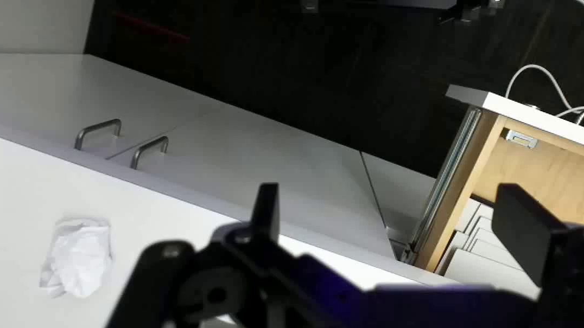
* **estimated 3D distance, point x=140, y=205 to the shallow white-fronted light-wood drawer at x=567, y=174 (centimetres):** 58.8
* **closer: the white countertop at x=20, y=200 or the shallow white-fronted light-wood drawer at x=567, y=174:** white countertop
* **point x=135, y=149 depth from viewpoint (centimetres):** 60.8
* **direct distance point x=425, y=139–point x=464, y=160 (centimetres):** 74.0
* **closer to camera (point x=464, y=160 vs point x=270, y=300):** point x=270, y=300
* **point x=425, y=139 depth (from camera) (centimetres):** 123.8
